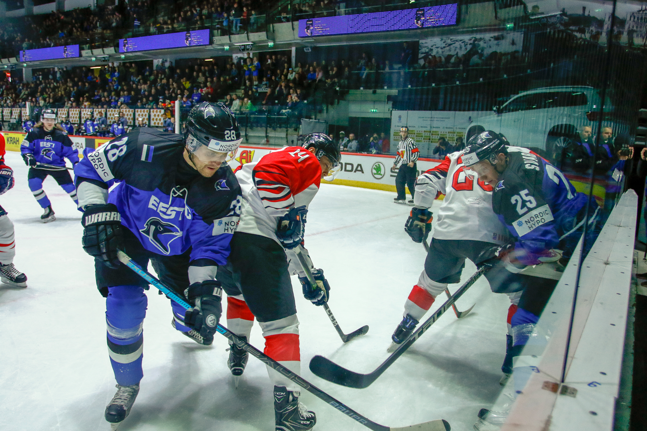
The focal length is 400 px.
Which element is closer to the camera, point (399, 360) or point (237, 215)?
point (237, 215)

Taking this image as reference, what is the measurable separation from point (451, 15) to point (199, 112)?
10.2 ft

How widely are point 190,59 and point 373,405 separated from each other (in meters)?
15.8

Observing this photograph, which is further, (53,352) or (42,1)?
(42,1)

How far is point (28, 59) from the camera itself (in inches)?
709

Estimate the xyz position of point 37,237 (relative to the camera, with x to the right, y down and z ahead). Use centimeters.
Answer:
(-269, 21, 376)

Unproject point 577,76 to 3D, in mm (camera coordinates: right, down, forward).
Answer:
(565, -310, 890)

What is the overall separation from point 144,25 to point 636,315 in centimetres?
1726

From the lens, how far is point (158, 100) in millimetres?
13516

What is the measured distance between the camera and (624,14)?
104 cm

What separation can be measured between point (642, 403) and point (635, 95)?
5.52 ft

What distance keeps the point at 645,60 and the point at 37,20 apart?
75.6 ft

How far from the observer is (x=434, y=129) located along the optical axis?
5578mm

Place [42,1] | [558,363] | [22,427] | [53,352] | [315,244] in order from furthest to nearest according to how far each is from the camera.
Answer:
[42,1] → [315,244] → [53,352] → [22,427] → [558,363]

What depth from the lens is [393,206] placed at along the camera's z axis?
6031 mm

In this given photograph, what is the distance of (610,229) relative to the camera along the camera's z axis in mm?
2236

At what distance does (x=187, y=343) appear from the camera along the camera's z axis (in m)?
1.97

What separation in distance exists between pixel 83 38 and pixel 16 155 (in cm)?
774

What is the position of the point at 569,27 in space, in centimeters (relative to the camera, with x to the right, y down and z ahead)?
(56, -43, 91)

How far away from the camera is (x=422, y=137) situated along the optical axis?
6.08 meters

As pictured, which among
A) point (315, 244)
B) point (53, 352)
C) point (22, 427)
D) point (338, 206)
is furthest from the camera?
point (338, 206)

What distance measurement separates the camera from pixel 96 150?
1.40 meters
